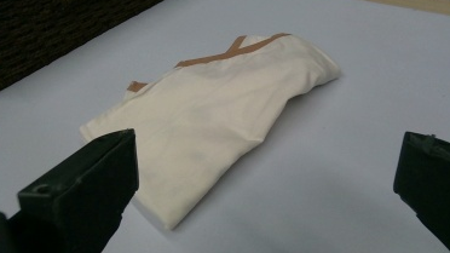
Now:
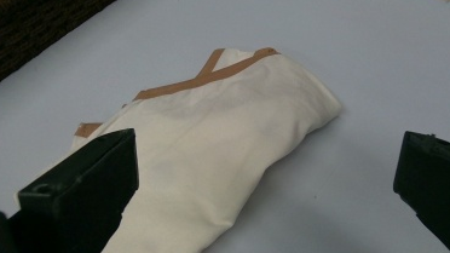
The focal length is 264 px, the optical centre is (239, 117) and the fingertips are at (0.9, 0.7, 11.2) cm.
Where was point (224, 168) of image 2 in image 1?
[253, 106]
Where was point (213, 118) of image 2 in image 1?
[242, 76]
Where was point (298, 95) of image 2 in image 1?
[308, 57]
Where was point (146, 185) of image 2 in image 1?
[189, 122]
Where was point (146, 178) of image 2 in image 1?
[189, 117]
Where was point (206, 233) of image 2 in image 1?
[243, 143]
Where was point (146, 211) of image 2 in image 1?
[192, 136]
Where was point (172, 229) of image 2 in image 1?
[215, 144]
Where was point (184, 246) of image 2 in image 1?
[226, 151]
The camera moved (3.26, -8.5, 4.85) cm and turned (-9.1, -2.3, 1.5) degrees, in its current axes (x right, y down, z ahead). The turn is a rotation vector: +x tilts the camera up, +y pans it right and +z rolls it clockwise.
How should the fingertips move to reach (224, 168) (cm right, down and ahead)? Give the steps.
In image 1: (253, 106)
Lens distortion: small
With the camera's turn undone = (253, 106) rotated by (9.1, 2.3, -1.5) degrees = (263, 63)
Shift in y = 63 - 168 = -105 px
Pixels from centre = 63 - 117 = -54 px
Depth = (focal length × move down - pixels from centre × move ahead) / shift = (264 × (-8.5) - (-54) × 4.85) / (-105) = (-2244 - (-261.9)) / (-105) = -1982.1 / (-105) = 18.9 cm
Right of the camera = (x - centre x) × depth / focal length = (224 - 239) × 18.9 / 264 = -1.1 cm
Down from the camera = (y - centre y) × depth / focal length = (168 - 117) × 18.9 / 264 = 3.7 cm
Offset = (right, down, depth) - fingertips = (-1.1, 3.7, 18.9) - (0.9, 0.7, 11.2) = (-2.0, 3.0, 7.7) cm
Would the fingertips close on that exact spot? no
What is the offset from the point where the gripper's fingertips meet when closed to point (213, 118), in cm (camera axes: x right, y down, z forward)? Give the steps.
In image 1: (242, 76)
Lens distortion: small
With the camera's turn undone = (242, 76) rotated by (9.1, 2.3, -1.5) degrees = (251, 31)
Shift in y = 31 - 118 = -87 px
Pixels from centre = 31 - 117 = -86 px
Depth = (focal length × move down - pixels from centre × move ahead) / shift = (264 × (-8.5) - (-86) × 4.85) / (-87) = (-2244 - (-417.1)) / (-87) = -1826.9 / (-87) = 21.0 cm
Right of the camera = (x - centre x) × depth / focal length = (213 - 239) × 21.0 / 264 = -2.1 cm
Down from the camera = (y - centre y) × depth / focal length = (118 - 117) × 21.0 / 264 = 0.1 cm
Offset = (right, down, depth) - fingertips = (-2.1, 0.1, 21.0) - (0.9, 0.7, 11.2) = (-3.0, -0.6, 9.8) cm
Would the fingertips close on that exact spot? no
